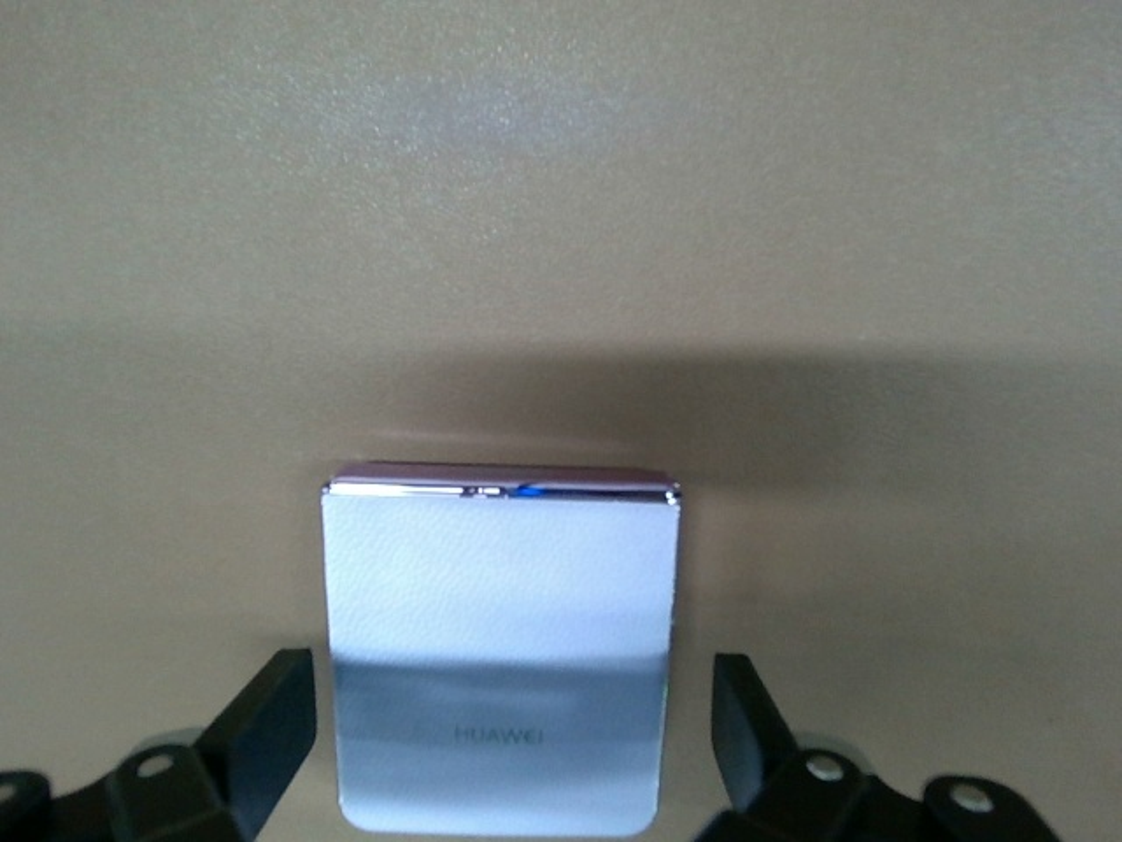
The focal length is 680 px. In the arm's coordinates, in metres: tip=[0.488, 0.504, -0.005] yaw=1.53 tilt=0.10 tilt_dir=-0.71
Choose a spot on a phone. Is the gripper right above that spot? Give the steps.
Phone: pixel (500, 597)
Going straight down, the gripper lands at: (520, 670)
Gap right in the image: about -0.001 m
Gap up in the image: about 0.029 m
Image right, in the arm's axes = (cos(yaw), sin(yaw)) = (cos(1.53), sin(1.53)) = (0.041, 0.999)
Image up, in the arm's axes = (-sin(yaw), cos(yaw)) = (-0.999, 0.041)
Move = gap right * image right + gap up * image up = -0.001 * (0.041, 0.999) + 0.029 * (-0.999, 0.041) = (-0.029, 0.000) m
Target = tip + move = (0.488, 0.504) + (-0.029, 0.000) = (0.459, 0.504) m
Length of the move = sqrt((-0.029)^2 + 0.000^2) = 0.029 m
Lined up (within 0.02 m)? 0.029 >= 0.02, so no
